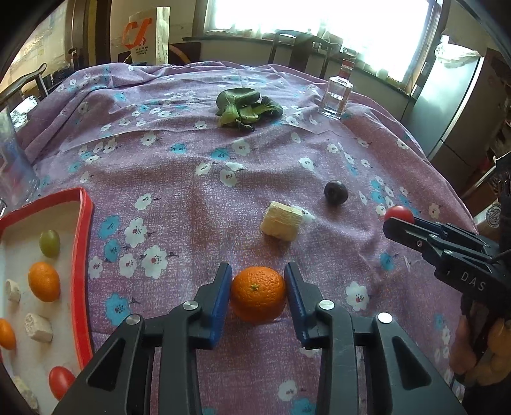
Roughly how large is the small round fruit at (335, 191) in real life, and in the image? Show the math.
Real span ≈ 2.7 cm
Edge pixels: (331, 180), (340, 204)
Span in pixels = √((340 - 331)² + (204 - 180)²) = 26 px
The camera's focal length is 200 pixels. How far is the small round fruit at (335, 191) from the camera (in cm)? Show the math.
Distance from the camera = focal length · real span / span in pixels = 200 · 2.7 / 26 = 20.8 cm
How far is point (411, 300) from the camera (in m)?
0.151
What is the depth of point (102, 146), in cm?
20.6
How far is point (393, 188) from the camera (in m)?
0.260
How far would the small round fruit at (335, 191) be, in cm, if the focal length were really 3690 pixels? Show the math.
Distance from the camera = focal length · real span / span in pixels = 3690 · 2.7 / 26 = 383.2 cm
